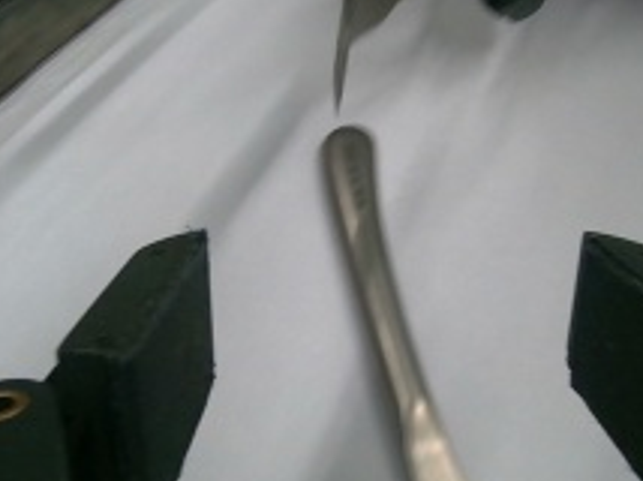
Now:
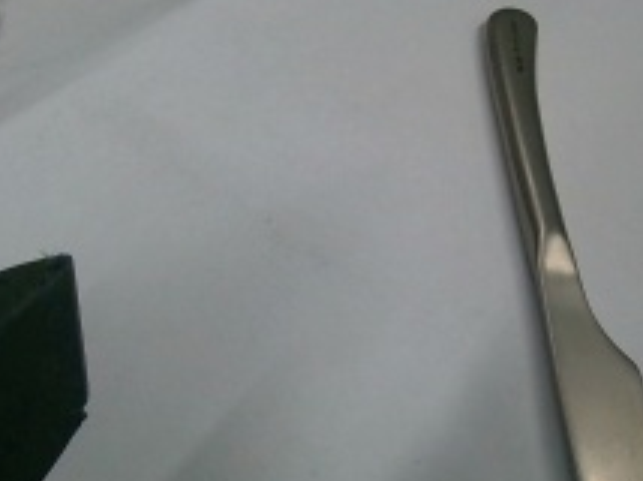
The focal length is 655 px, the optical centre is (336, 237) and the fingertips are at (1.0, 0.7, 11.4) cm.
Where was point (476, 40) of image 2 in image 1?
[315, 163]
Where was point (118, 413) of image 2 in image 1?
out of view
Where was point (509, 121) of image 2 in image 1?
[353, 264]
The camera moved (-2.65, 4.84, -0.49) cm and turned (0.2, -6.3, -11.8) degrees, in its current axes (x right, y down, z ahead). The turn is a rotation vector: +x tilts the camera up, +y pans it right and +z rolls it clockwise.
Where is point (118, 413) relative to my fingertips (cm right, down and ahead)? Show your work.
Match in image 1: out of view, so can't triangulate
Depth by eye ≈ 12.7 cm
Right of the camera = (x - centre x) · depth / focal length = (118 - 336) · 12.7 / 655 = -4.2 cm
Down from the camera = (y - centre y) · depth / focal length = (413 - 237) · 12.7 / 655 = 3.4 cm
Offset = (right, down, depth) - fingertips = (-4.2, 3.4, 12.7) - (1.0, 0.7, 11.4) = (-5.2, 2.7, 1.3) cm
Would closing now pinch that exact spot? no
